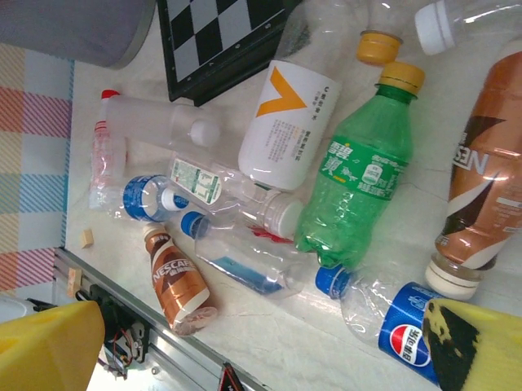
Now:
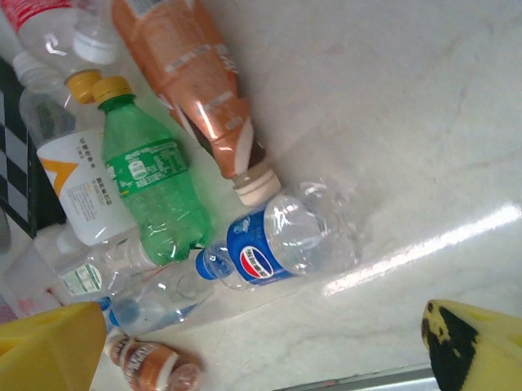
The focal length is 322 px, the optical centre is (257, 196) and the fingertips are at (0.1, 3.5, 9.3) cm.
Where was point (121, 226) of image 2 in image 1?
[280, 180]
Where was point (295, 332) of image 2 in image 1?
[337, 376]
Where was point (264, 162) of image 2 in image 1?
[481, 272]
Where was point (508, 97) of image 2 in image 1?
out of view
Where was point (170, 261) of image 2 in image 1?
[310, 251]
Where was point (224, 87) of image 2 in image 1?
out of view
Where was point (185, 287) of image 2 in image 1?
[292, 271]
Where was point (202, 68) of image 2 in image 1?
out of view
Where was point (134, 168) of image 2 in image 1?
[371, 171]
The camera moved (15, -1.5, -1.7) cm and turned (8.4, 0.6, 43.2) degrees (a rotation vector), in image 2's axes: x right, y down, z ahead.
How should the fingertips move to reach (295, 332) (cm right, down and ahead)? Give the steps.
Same point in image 1: (337, 376)
Lens distortion: small
Corrected for the turn = (337, 376) rotated by (-8.4, -0.6, -43.2) degrees = (466, 323)
Parallax in x = 466 - 295 = 171 px
Pixels from centre = 466 - 257 = 209 px
Depth = (focal length * move right - pixels from centre * move ahead) / parallax = (322 * 15 - 209 * (-1.7)) / 171 = (4830 - (-355.3)) / 171 = 5185.3 / 171 = 30.3 cm
Right of the camera ≈ 3.7 cm
Down from the camera ≈ 12.9 cm
From the fingertips = (right, down, depth) - fingertips = (3.7, 12.9, 30.3) - (0.1, 3.5, 9.3) = (3.6, 9.4, 21.0) cm
Between the fingers? no
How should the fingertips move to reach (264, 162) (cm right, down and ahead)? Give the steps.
Same point in image 1: (481, 272)
Lens distortion: small
Corrected for the turn = (481, 272) rotated by (-8.4, -0.6, -43.2) degrees = (486, 142)
Parallax in x = 486 - 264 = 222 px
Pixels from centre = 486 - 257 = 229 px
Depth = (focal length * move right - pixels from centre * move ahead) / parallax = (322 * 15 - 229 * (-1.7)) / 222 = (4830 - (-389.3)) / 222 = 5219.3 / 222 = 23.5 cm
Right of the camera = (x - centre x) * depth / focal length = (264 - 257) * 23.5 / 322 = 0.5 cm
Down from the camera = (y - centre y) * depth / focal length = (162 - 196) * 23.5 / 322 = -2.5 cm
From the fingertips = (right, down, depth) - fingertips = (0.5, -2.5, 23.5) - (0.1, 3.5, 9.3) = (0.4, -6.0, 14.2) cm
Between the fingers? no
